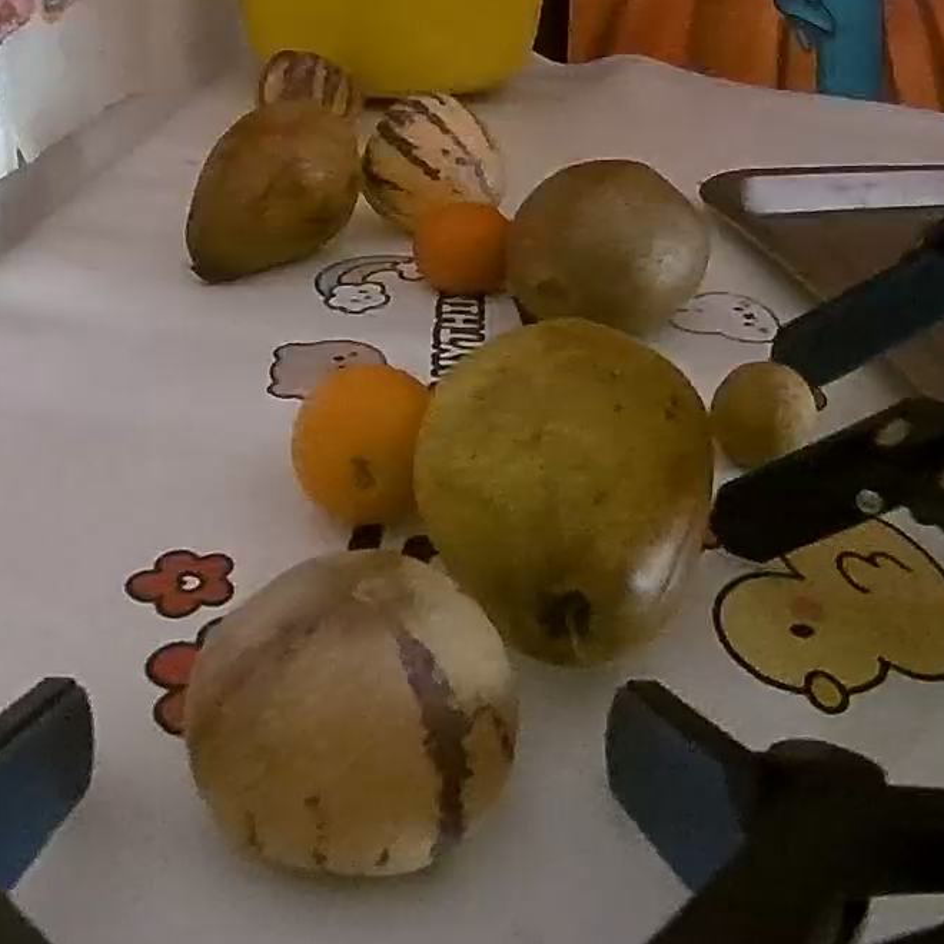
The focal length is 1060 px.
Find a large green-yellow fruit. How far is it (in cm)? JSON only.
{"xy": [565, 451], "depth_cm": 16.6}
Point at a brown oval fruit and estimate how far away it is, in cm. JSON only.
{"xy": [351, 697], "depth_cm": 13.0}
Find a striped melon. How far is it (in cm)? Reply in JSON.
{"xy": [429, 155], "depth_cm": 35.7}
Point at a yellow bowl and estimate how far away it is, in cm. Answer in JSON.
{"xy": [446, 12], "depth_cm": 51.7}
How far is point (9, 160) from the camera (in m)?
0.35
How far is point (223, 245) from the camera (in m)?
0.34
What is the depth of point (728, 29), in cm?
86.2
